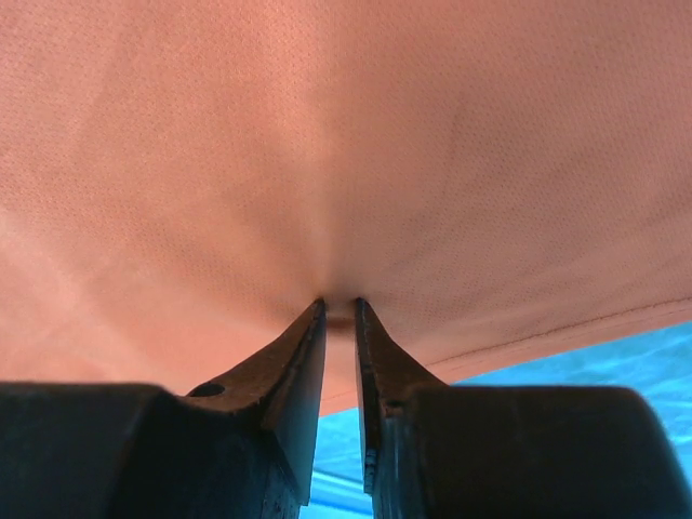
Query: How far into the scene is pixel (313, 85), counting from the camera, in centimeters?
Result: Depth: 9.2 cm.
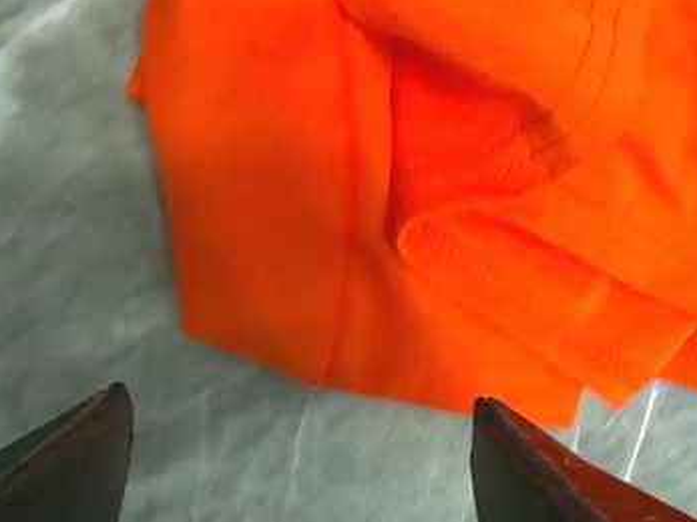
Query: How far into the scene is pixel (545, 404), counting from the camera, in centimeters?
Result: Depth: 22.6 cm.
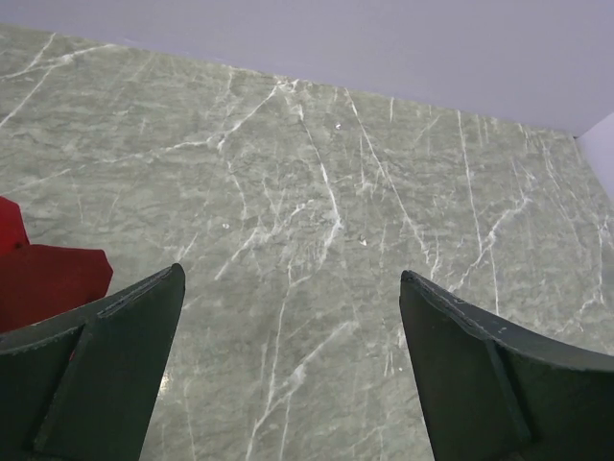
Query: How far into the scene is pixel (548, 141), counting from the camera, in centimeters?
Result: Depth: 77.7 cm.
